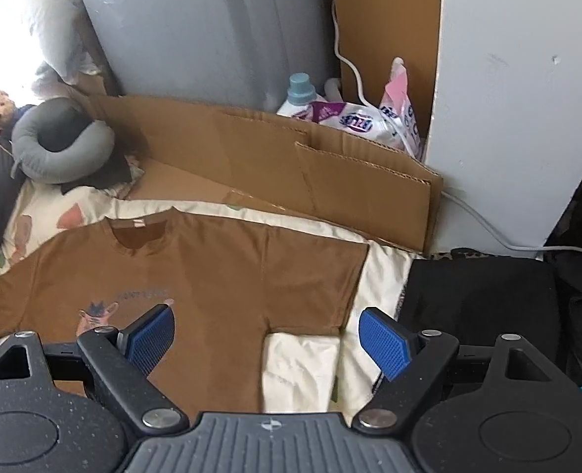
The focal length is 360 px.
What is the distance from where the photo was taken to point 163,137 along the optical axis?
33.13 inches

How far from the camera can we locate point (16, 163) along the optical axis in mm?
745

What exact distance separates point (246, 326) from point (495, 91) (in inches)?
20.65

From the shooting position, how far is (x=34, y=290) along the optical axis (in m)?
0.66

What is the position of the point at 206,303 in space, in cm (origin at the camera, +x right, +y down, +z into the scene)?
(-15.4, 12.2, 64.9)

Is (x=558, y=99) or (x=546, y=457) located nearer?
(x=546, y=457)

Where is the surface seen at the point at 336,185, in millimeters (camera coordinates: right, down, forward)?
(79, -86, 617)

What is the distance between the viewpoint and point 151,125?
83.5 centimetres

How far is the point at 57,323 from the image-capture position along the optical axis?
0.63 meters

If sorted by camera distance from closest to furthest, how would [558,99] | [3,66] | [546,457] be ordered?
[546,457], [558,99], [3,66]

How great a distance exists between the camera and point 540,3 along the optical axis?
0.25m

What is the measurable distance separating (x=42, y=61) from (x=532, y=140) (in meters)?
1.06

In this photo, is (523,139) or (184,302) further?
(184,302)

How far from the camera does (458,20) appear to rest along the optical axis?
32.7 centimetres

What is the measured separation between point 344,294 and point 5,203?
0.89 m

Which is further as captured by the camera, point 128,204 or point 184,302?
point 128,204

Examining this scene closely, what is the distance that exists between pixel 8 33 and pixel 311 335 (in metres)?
1.05

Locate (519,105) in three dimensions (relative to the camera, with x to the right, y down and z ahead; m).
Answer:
(0.283, -0.158, 0.365)

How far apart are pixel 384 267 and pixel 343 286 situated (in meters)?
0.08

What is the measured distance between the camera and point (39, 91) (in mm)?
789

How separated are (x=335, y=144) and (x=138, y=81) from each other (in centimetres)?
53.1

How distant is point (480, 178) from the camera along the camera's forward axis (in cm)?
48.7

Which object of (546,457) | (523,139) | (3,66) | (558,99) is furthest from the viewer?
(3,66)
